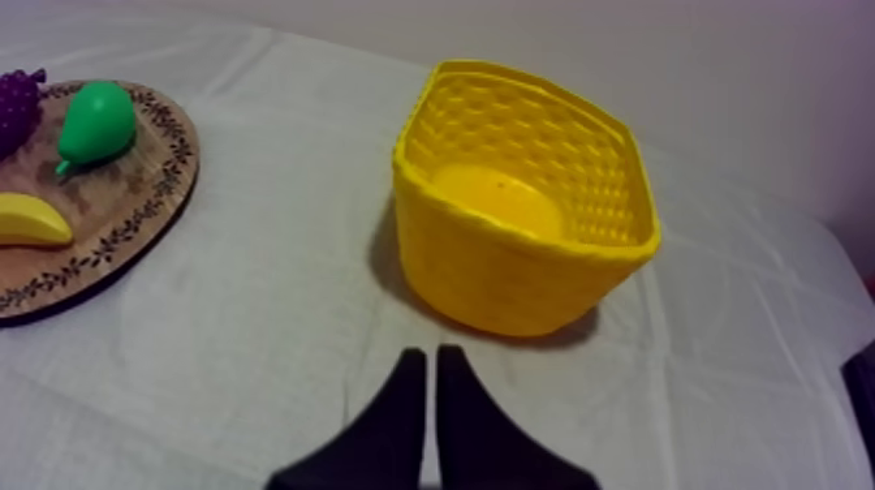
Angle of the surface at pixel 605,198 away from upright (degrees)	14
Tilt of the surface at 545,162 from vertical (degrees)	12
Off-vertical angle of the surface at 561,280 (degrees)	7
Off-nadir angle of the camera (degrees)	47
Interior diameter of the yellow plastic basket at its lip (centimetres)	21.6
